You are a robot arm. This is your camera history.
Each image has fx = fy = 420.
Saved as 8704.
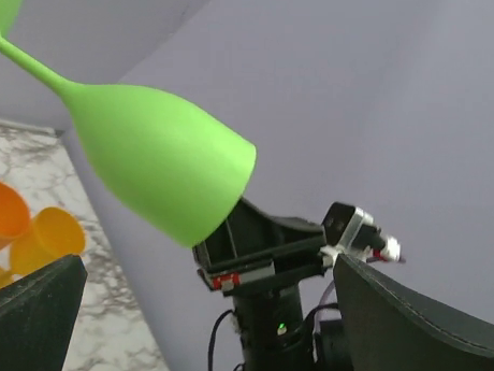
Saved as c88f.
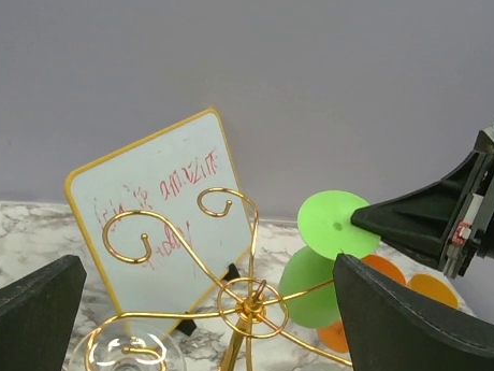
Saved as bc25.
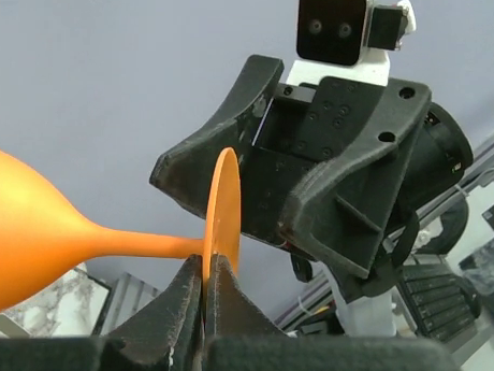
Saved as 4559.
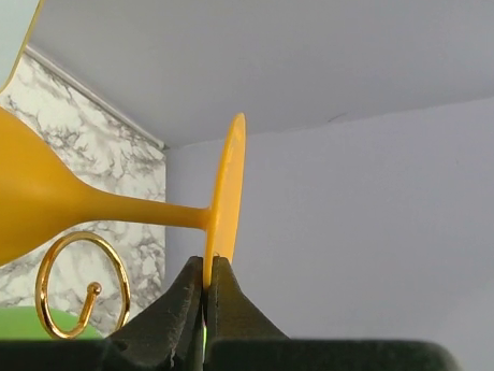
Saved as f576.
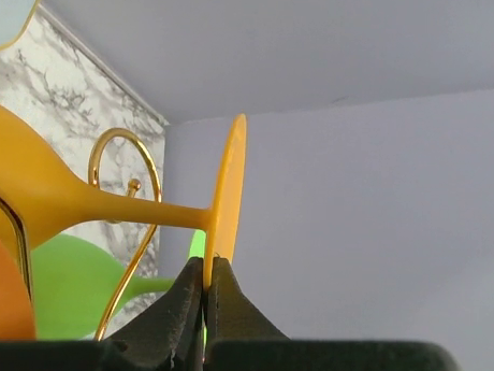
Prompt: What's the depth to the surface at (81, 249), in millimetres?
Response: 271 millimeters

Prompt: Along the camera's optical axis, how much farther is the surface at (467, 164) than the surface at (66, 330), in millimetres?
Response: 601 millimeters

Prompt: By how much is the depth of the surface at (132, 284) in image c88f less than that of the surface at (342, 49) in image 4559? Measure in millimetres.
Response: 117 millimeters

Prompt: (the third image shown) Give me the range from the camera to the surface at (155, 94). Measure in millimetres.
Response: 607 millimeters

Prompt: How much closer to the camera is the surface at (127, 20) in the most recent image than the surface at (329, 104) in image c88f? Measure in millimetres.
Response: 144 millimeters

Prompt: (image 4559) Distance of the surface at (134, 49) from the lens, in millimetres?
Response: 652 millimeters

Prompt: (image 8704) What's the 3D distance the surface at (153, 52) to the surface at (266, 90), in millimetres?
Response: 284 millimeters

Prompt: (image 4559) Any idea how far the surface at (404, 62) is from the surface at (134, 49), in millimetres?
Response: 443 millimeters

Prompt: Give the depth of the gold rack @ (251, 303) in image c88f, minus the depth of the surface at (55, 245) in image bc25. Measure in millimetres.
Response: 172 millimeters

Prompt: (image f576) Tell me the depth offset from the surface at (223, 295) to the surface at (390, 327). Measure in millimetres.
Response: 702 millimeters

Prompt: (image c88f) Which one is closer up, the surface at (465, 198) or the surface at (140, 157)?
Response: the surface at (465, 198)

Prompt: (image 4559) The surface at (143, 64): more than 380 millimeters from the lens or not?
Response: yes

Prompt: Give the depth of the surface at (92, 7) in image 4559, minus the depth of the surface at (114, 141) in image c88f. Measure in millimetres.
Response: -186 millimeters

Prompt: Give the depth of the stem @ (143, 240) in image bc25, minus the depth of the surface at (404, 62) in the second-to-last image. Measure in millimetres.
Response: -576 millimeters

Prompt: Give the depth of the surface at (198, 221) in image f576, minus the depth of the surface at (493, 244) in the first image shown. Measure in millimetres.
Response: -515 millimeters

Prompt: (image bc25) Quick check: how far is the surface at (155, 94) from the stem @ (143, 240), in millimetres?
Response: 488 millimeters

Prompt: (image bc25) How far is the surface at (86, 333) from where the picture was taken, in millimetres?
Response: 628 millimeters

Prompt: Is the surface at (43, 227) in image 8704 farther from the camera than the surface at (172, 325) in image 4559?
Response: yes

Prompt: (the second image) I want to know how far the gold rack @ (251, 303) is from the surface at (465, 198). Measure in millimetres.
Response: 195 millimeters

